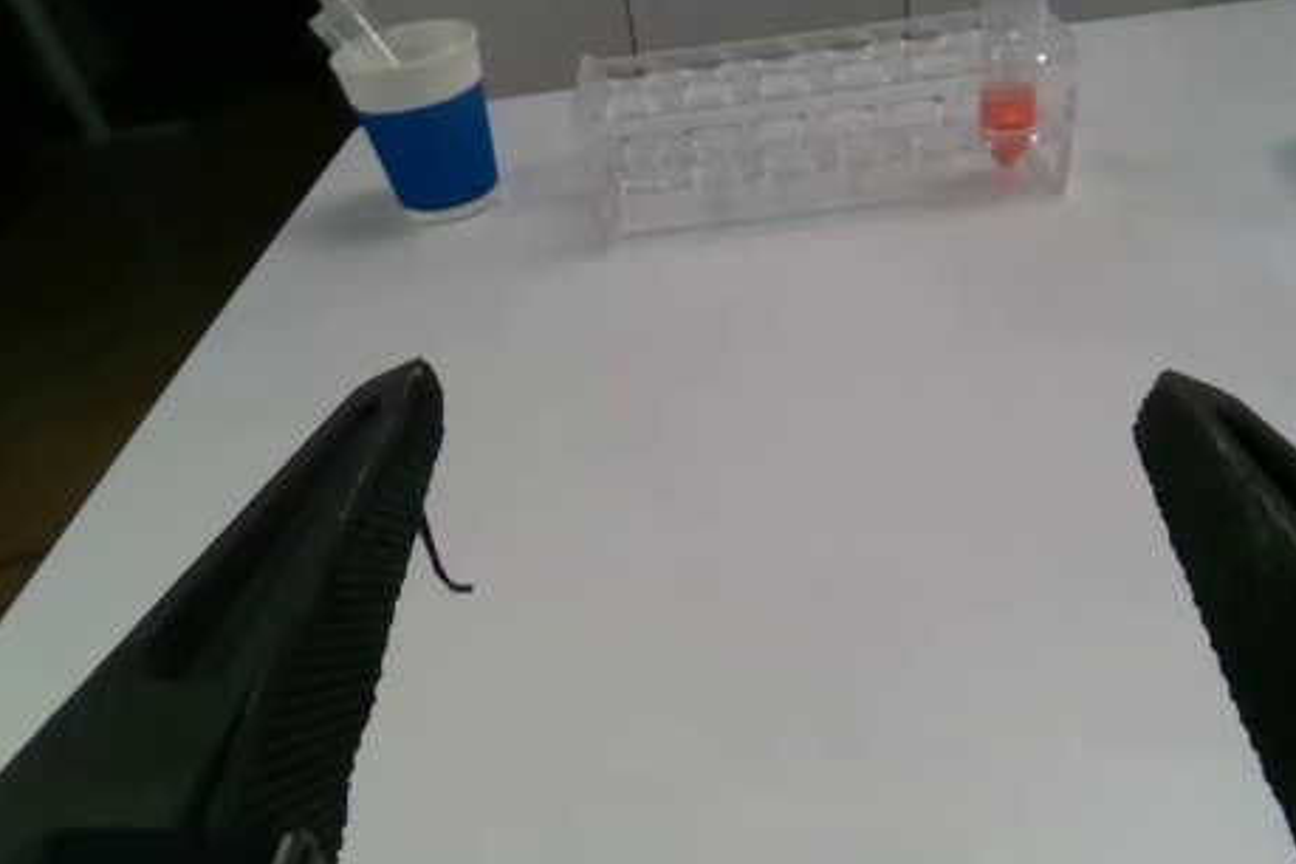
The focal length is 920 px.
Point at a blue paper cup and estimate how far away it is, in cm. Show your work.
Pixel: (416, 97)
Edge pixels: (400, 27), (430, 222)
Size in pixels = sqrt((430 - 400)^2 + (222 - 27)^2) = 197 px
Actual size ≈ 10.9 cm
Distance = focal length * actual size / size in pixels = 920 * 10.9 / 197 = 50.9 cm
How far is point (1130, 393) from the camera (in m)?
0.337
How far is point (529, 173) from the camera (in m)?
0.551
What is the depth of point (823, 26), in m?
1.312
